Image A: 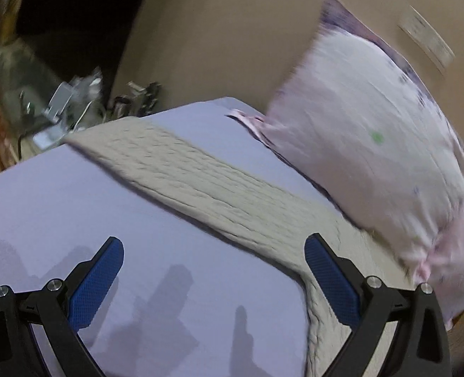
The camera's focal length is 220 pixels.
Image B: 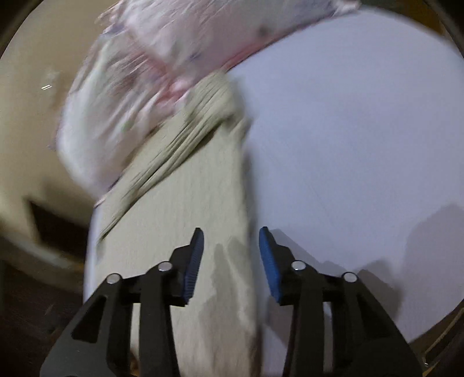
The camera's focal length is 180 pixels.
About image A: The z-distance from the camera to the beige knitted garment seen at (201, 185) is 0.222 metres.
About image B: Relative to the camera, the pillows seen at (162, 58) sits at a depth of 0.289 metres.
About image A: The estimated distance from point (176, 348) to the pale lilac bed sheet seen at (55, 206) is 0.135 metres.
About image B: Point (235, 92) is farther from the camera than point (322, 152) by 0.126 metres.
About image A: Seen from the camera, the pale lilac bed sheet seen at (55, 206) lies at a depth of 0.129 metres.
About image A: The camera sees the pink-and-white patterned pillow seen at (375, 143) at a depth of 0.304 metres.
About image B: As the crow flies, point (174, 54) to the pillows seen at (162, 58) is 0.044 metres.
